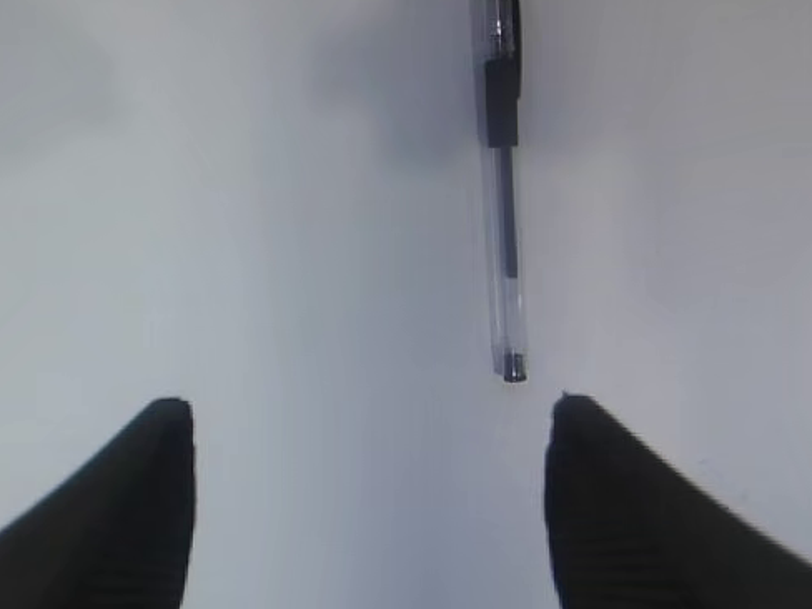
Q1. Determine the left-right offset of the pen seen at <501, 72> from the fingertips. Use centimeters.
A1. Right 4.6 cm

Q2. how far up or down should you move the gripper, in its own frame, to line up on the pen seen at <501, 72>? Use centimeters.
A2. Up 2.6 cm

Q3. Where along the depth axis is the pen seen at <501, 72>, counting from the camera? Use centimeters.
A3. Roughly 27.9 cm

